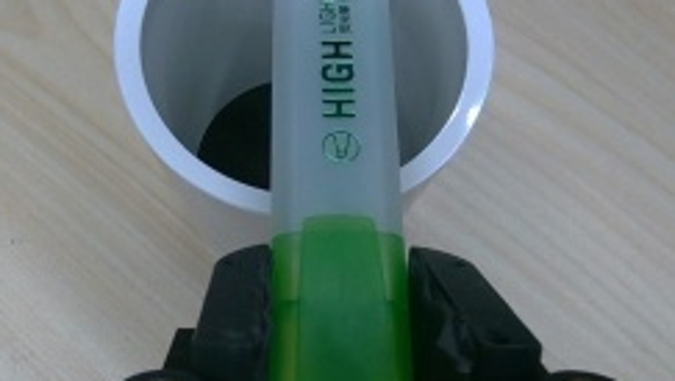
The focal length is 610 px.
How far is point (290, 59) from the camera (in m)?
0.12
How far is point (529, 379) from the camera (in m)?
0.07
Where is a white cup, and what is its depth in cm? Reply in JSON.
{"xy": [206, 43], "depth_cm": 18.4}
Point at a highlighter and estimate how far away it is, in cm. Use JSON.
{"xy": [334, 159], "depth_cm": 10.4}
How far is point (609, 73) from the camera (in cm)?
24.2
